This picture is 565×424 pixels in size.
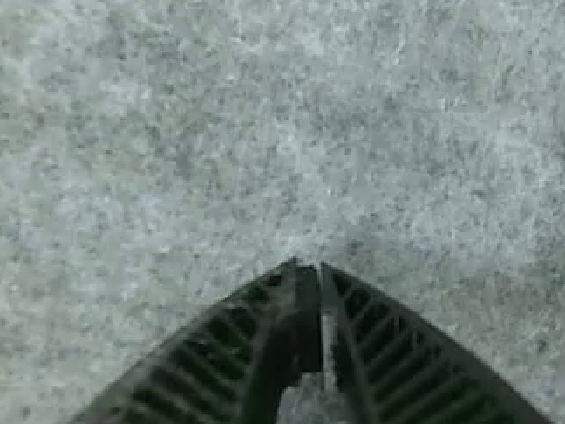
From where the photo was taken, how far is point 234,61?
14.7 cm

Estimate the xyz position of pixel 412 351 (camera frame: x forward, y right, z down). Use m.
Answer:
(0.108, 0.018, 0.019)

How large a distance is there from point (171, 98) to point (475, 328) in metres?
0.07

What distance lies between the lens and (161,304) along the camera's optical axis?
14.9cm

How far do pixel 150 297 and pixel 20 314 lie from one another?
0.075 feet

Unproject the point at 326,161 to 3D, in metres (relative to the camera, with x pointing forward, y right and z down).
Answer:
(0.148, 0.008, -0.009)

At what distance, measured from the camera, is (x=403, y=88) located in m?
0.15

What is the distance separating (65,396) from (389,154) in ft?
0.24

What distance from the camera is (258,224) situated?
149mm

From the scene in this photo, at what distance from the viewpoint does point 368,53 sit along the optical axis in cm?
14.7

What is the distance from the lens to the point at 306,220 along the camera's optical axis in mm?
148

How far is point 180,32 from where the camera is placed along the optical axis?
0.15 meters

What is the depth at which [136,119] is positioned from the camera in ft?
0.48

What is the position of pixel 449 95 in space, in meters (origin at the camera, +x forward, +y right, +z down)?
(0.147, 0.032, -0.022)

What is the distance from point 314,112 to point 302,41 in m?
0.01

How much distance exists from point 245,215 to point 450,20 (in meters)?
0.05

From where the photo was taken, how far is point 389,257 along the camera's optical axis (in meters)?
0.15

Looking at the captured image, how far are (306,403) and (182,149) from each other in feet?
0.17
